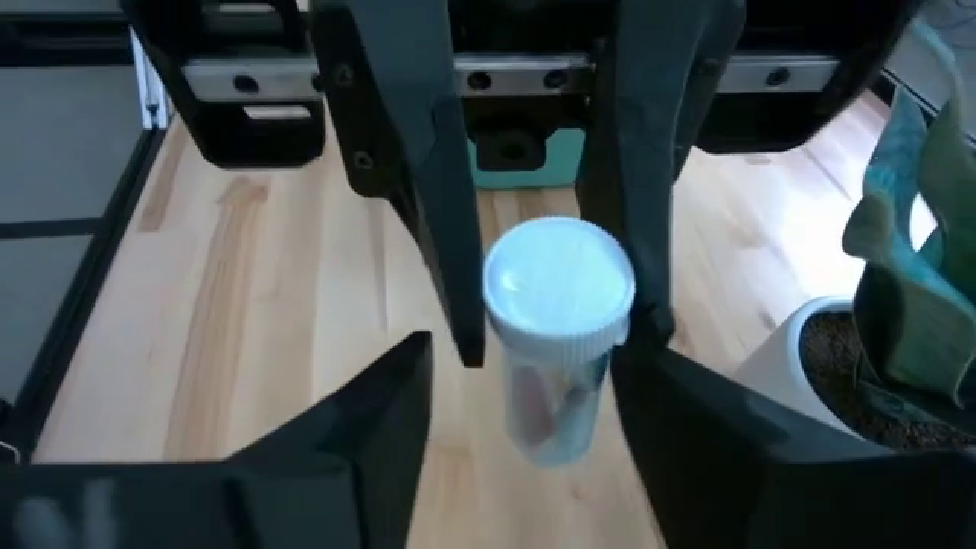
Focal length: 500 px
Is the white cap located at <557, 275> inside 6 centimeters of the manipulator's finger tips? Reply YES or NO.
YES.

